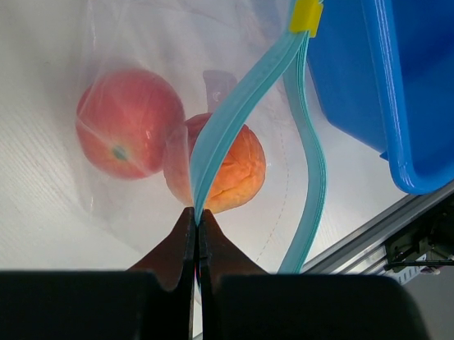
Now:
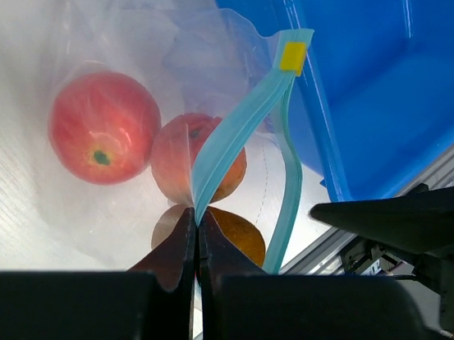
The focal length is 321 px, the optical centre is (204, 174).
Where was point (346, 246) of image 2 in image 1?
[391, 236]
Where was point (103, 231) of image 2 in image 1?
[152, 195]
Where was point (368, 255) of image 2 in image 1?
[415, 247]
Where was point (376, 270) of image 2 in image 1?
[419, 267]
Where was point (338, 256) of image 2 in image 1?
[383, 246]
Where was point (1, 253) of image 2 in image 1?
[58, 207]
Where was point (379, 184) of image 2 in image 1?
[444, 163]
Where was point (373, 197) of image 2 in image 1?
[436, 176]
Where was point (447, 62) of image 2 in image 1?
out of view
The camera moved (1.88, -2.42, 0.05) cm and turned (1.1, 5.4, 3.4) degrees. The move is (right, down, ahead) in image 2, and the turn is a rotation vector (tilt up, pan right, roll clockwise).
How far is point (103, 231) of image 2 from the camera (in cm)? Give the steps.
In image 1: (152, 195)
Lens distortion: small
Without the rotation = (152, 195) rotated by (-1.1, -5.4, -3.4) degrees = (122, 206)
Shift in y = 206 - 231 = -25 px
Pixels from centre = 206 - 174 = 32 px
Depth = (focal length * move down - pixels from centre * move ahead) / shift = (321 * (-2.42) - 32 * 0.05) / (-25) = (-776.82 - 1.6) / (-25) = -778.42 / (-25) = 31.1 cm
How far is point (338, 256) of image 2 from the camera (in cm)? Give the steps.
In image 1: (383, 246)
Lens distortion: small
Without the rotation = (383, 246) rotated by (-1.1, -5.4, -3.4) degrees = (350, 240)
Shift in y = 240 - 256 = -16 px
Pixels from centre = 240 - 174 = 66 px
Depth = (focal length * move down - pixels from centre * move ahead) / shift = (321 * (-2.42) - 66 * 0.05) / (-16) = (-776.82 - 3.3) / (-16) = -780.12 / (-16) = 48.8 cm
